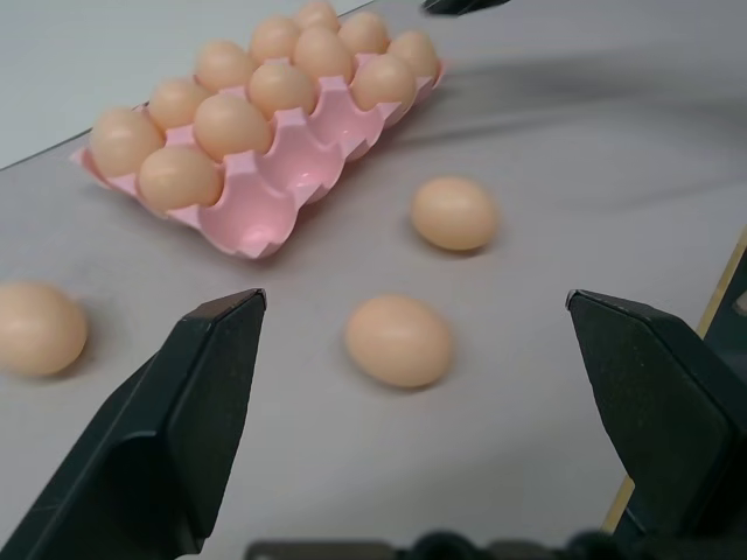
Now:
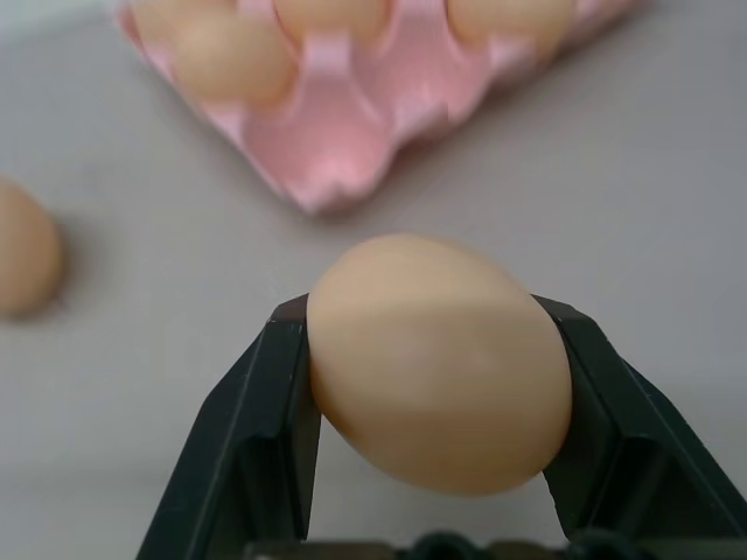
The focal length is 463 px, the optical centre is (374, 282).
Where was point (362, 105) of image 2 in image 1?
[269, 190]
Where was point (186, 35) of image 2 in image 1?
[145, 166]
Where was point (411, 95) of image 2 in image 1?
[298, 178]
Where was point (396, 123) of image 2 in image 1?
[293, 197]
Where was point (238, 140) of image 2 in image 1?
[197, 224]
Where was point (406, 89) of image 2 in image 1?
[294, 174]
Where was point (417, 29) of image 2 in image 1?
[292, 137]
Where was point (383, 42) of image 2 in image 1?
[272, 148]
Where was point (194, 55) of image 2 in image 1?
[154, 178]
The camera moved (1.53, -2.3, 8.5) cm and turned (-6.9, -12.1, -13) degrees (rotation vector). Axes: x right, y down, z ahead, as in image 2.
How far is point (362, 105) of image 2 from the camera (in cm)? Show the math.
In image 1: (269, 190)
Lens distortion: small
With the camera's turn undone = (269, 190) rotated by (6.9, 12.1, 13) degrees = (396, 122)
Parallax in x = 396 - 362 = 34 px
Pixels from centre = 396 - 374 = 22 px
Depth = (focal length · move right - pixels from centre · move ahead) / parallax = (463 · 1.53 - 22 · 8.5) / 34 = (708.39 - 187) / 34 = 521.39 / 34 = 15.3 cm
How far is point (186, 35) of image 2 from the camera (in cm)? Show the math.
In image 1: (145, 166)
Lens distortion: small
With the camera's turn undone = (145, 166) rotated by (6.9, 12.1, 13) degrees = (285, 78)
Parallax in x = 285 - 186 = 99 px
Pixels from centre = 285 - 374 = -89 px
Depth = (focal length · move right - pixels from centre · move ahead) / parallax = (463 · 1.53 - (-89) · 8.5) / 99 = (708.39 - (-756.5)) / 99 = 1464.89 / 99 = 14.8 cm
